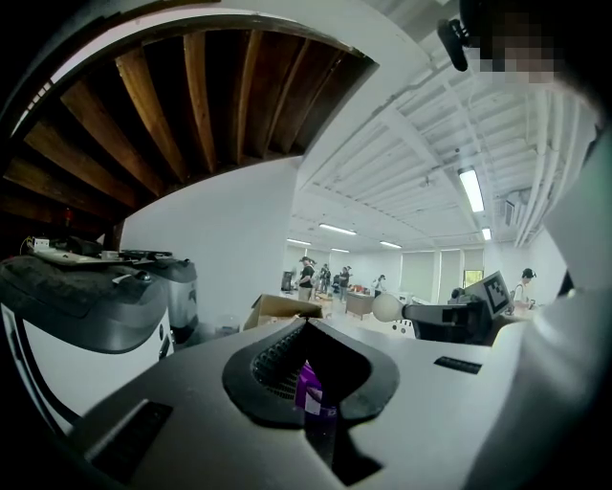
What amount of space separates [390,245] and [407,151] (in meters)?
4.159

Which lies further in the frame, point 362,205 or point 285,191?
point 362,205

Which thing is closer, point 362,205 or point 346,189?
point 346,189

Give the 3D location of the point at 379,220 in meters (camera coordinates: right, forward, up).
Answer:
(1.874, 3.373, 0.646)

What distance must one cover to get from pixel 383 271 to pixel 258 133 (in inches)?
235.31

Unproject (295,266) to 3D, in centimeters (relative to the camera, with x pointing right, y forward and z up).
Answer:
(-35.1, 525.2, -74.5)

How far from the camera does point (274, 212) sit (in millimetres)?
1544

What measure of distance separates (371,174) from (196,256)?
243.3 cm

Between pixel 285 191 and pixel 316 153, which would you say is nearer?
pixel 316 153

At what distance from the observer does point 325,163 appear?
60.76 inches

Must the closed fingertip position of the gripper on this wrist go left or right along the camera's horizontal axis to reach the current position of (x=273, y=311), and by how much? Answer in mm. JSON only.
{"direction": "left", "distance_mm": 251}

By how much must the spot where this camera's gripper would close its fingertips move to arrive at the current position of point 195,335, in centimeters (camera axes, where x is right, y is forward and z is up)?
(-87.5, 77.1, -65.8)

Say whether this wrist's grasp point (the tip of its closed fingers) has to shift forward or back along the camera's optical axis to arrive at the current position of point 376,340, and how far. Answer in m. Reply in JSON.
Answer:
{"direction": "back", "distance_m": 0.050}

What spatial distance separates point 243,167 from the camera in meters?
1.333

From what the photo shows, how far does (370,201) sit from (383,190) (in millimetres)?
469

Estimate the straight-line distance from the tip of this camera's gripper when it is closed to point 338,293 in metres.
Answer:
5.597

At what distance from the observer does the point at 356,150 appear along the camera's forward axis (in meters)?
1.531

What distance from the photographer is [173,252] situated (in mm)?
1060

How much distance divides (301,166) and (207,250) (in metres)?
1.420

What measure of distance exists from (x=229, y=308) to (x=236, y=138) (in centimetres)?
154.2

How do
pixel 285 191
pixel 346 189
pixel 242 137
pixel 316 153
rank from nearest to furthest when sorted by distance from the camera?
pixel 242 137, pixel 316 153, pixel 285 191, pixel 346 189

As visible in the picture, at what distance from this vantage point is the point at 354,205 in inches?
110.75

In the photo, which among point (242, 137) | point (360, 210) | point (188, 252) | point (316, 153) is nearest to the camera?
point (242, 137)

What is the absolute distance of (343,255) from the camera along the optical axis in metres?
6.036

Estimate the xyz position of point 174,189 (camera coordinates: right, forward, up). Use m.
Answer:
(-1.231, 1.045, 0.534)

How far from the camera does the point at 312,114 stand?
1.066m

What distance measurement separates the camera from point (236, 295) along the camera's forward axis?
133.1 cm
